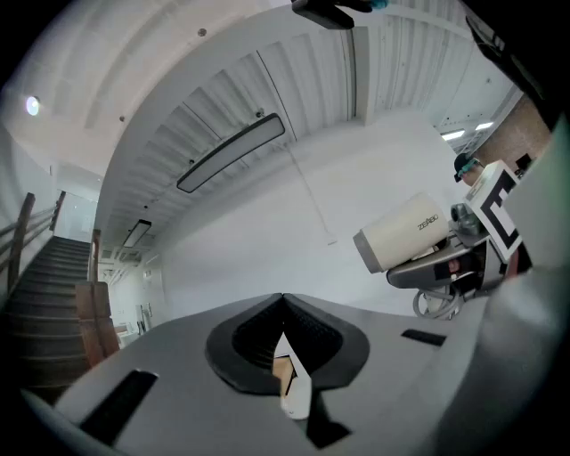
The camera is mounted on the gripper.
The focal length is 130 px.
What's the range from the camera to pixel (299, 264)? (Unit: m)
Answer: Estimated at 1.147 m.
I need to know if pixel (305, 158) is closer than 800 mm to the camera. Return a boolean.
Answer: False
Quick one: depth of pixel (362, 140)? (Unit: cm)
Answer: Estimated at 116.7 cm.
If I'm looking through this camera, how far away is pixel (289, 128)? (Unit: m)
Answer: Roughly 1.239 m from the viewpoint.
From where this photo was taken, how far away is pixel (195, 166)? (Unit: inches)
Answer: It's 38.0 in away.
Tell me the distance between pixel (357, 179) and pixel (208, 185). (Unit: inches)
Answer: About 69.1 in apart.
